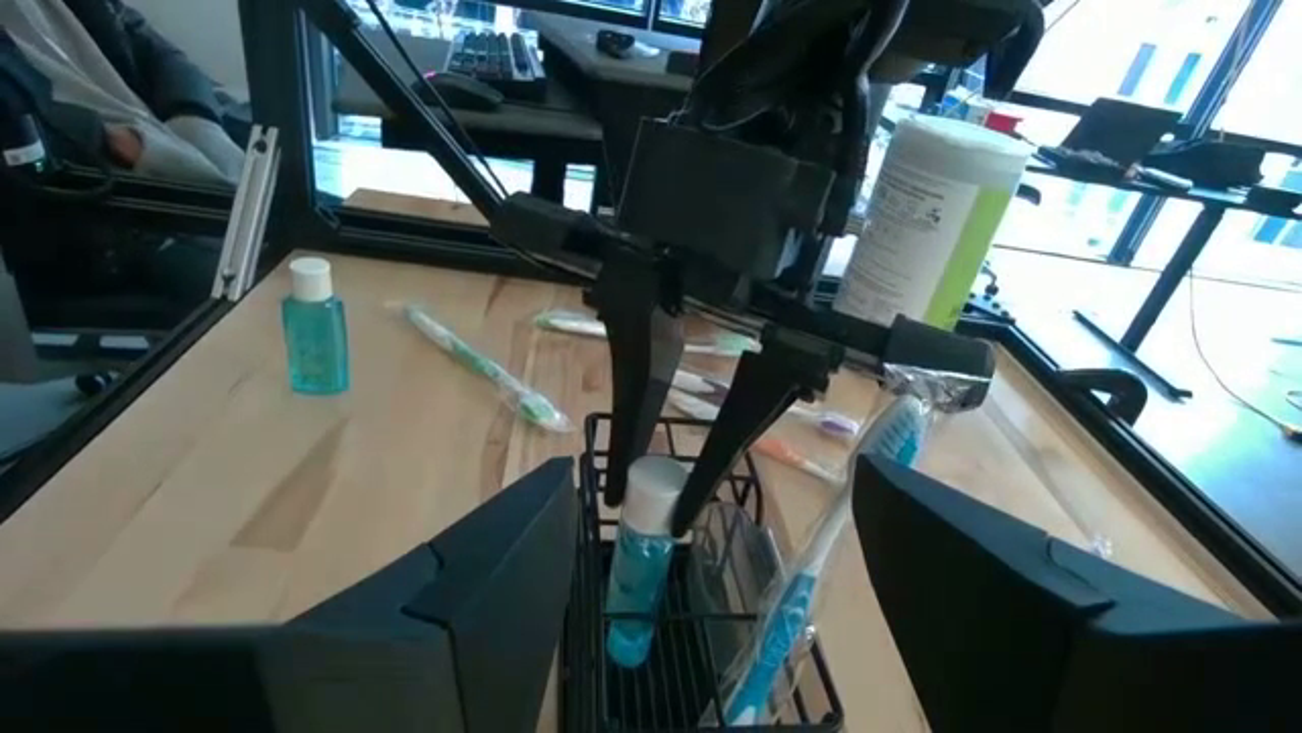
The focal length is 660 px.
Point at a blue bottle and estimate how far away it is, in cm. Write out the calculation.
Pixel: (310, 308)
Edges: (307, 257), (322, 394)
Size in pixels = √((322 - 307)² + (394 - 257)²) = 138 px
True size ≈ 9.3 cm
Depth = focal length · true size / size in pixels = 660 · 9.3 / 138 = 44.5 cm
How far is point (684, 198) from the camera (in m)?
0.18
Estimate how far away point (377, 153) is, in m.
0.85
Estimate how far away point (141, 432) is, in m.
0.38
